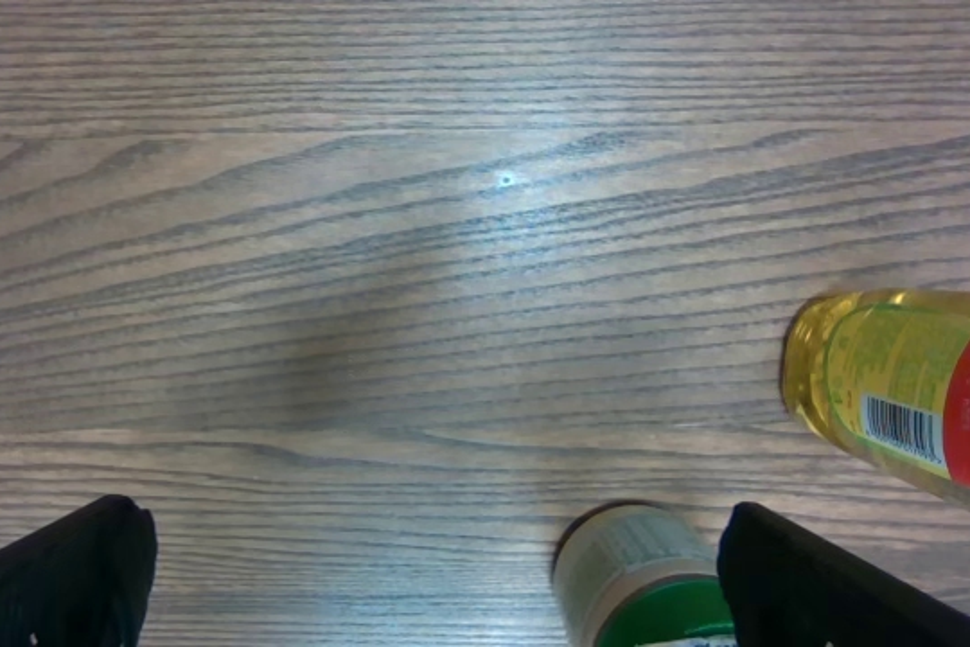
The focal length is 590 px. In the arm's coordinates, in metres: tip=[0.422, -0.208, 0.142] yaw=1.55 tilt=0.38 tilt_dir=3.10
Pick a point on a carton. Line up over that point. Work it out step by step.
Carton: pixel (652, 579)
Where the gripper would land: (422, 378)
Gap right in the picture ≈ 0.076 m
Gap up in the picture ≈ -0.057 m
Picture right, in the arm's axes = (cos(yaw), sin(yaw)) = (cos(1.55), sin(1.55)) = (0.021, 1.000)
Picture up, in the arm's axes = (-sin(yaw), cos(yaw)) = (-1.000, 0.021)
Move = gap right × picture right + gap up × picture up = 0.076 × (0.021, 1.000) + (-0.057) × (-1.000, 0.021) = (0.059, 0.075) m
Goal = tip + move = (0.422, -0.208) + (0.059, 0.075) = (0.481, -0.133) m
Distance to move = √(0.059² + 0.075²) = 0.095 m
Lined up before moving (within 0.02 m)? 0.095 ≥ 0.02, so no
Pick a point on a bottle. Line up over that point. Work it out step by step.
Bottle: pixel (904, 389)
Where the gripper would land: (422, 378)
Gap right in the picture ≈ 0.149 m
Gap up in the picture ≈ 0.008 m
Picture right, in the arm's axes = (cos(yaw), sin(yaw)) = (cos(1.55), sin(1.55)) = (0.021, 1.000)
Picture up, in the arm's axes = (-sin(yaw), cos(yaw)) = (-1.000, 0.021)
Move = gap right × picture right + gap up × picture up = 0.149 × (0.021, 1.000) + 0.008 × (-1.000, 0.021) = (-0.005, 0.149) m
Goal = tip + move = (0.422, -0.208) + (-0.005, 0.149) = (0.417, -0.059) m
Distance to move = √((-0.005)² + 0.149²) = 0.149 m
Lined up before moving (within 0.02 m)? 0.149 ≥ 0.02, so no
